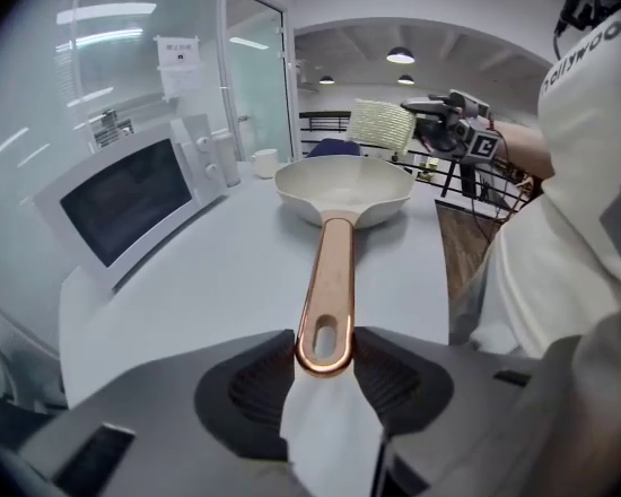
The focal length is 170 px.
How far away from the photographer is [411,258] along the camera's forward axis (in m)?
0.29

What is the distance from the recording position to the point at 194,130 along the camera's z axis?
13.39 inches

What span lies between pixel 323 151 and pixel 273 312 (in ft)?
3.14

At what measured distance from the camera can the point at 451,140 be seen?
0.23 m

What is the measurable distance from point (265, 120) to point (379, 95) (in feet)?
12.45

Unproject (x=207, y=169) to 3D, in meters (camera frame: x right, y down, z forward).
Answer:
(-0.293, -0.221, 0.415)

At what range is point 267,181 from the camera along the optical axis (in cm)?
60.4

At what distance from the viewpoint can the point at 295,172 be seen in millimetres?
449

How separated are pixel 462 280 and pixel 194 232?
71.94 inches

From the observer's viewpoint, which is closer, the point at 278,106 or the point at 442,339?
the point at 442,339

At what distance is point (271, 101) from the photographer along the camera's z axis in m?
1.64

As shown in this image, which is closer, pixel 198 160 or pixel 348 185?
pixel 198 160

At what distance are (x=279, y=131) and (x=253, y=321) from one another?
7.800 feet

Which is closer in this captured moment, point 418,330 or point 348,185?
point 418,330

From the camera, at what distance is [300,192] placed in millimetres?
460

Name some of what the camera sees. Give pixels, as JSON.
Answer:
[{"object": "copper-coloured handle", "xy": [329, 280]}]

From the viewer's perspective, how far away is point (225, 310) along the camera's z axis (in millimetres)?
241

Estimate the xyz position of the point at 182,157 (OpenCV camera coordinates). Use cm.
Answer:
(-32.1, -22.6, 33.9)
